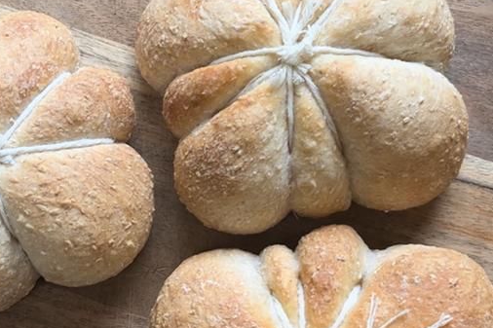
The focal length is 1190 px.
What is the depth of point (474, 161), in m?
0.44
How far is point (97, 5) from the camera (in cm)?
45.0
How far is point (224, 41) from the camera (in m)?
0.41
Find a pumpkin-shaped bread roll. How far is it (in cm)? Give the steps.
Position in the image: (303, 85)
Edge pixels: (139, 61), (464, 111)
Size in the image = √((464 − 139)² + (111 − 61)²) = 329 px
Physical size ≈ 11.3 cm
Distance = focal length × physical size ÷ size in the image = 1190 × 11.3 ÷ 329 = 40.9 cm
